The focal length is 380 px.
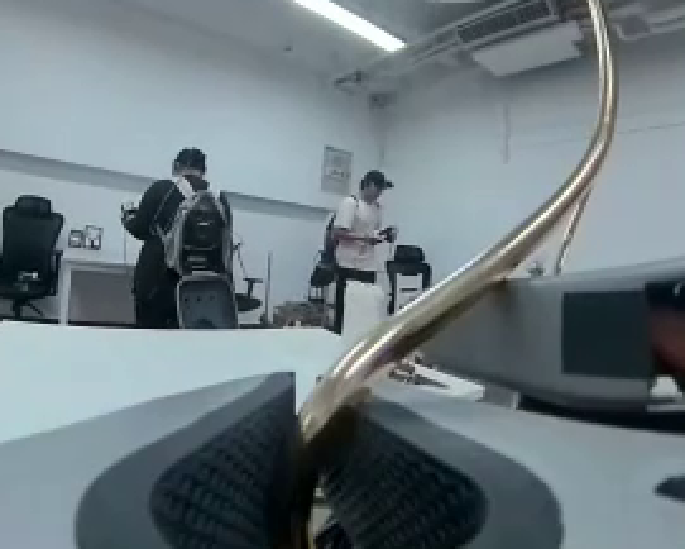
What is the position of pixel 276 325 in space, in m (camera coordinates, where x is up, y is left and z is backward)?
(-0.521, 0.657, -3.873)

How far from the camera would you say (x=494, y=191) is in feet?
11.609

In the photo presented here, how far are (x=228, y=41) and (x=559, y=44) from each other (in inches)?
121.17

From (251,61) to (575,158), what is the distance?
324.0 cm

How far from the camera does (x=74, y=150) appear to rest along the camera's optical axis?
263.6cm

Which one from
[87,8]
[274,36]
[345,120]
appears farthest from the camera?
[345,120]

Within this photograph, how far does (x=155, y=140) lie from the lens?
3.040m

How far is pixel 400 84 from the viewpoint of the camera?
13.888 ft

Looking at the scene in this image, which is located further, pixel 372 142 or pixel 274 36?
pixel 372 142

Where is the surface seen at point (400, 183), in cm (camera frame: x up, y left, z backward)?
(105.1, -69.2, -436.7)

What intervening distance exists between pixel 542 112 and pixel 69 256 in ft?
13.266

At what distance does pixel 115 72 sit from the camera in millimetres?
2679

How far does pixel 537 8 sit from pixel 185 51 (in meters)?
3.085

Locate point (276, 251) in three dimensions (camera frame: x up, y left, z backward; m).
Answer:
(0.234, 0.698, -4.035)

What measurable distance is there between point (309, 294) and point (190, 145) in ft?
6.835

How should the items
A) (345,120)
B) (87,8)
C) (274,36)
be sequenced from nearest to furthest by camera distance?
(87,8) → (274,36) → (345,120)

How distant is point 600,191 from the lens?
2816 millimetres

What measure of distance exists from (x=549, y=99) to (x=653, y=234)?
1480 millimetres

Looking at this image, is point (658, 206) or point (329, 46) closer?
point (658, 206)

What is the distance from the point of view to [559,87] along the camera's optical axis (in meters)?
2.983

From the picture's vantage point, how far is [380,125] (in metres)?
4.581

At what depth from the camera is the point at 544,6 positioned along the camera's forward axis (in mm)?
2219

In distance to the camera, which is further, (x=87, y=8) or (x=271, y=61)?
(x=271, y=61)
